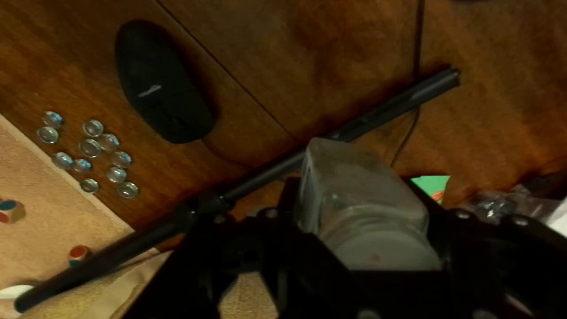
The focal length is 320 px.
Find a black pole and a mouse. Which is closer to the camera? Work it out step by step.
Black pole: pixel (178, 222), depth ≈ 33.2 cm
Mouse: pixel (164, 96), depth ≈ 26.6 cm
Compare the depths: 26.6 < 33.2
Closer to the camera: mouse
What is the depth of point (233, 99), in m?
0.291
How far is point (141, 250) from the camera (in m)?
0.363
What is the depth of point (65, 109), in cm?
31.3
